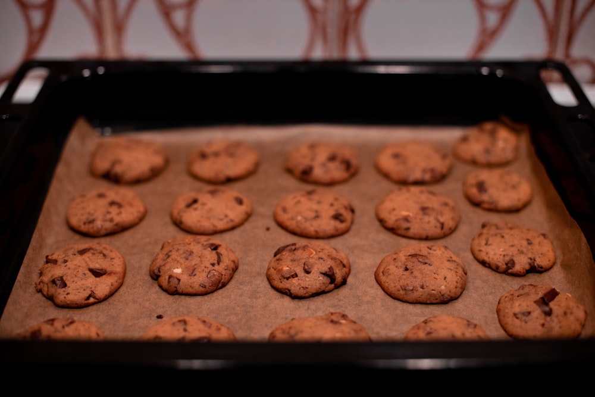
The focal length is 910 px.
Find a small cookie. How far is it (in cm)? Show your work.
Position in the image: (321, 330)
Opposite edges: (269, 333), (365, 328)
Span in the image = sqrt((365 - 269)^2 + (333 - 328)^2) = 96 px
Physical span: about 6.6 cm
Distance = focal length * physical span / span in the image = 910 * 6.6 / 96 = 62.6 cm
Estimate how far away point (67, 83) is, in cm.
80.2
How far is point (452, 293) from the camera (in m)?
0.669
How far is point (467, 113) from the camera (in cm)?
84.4
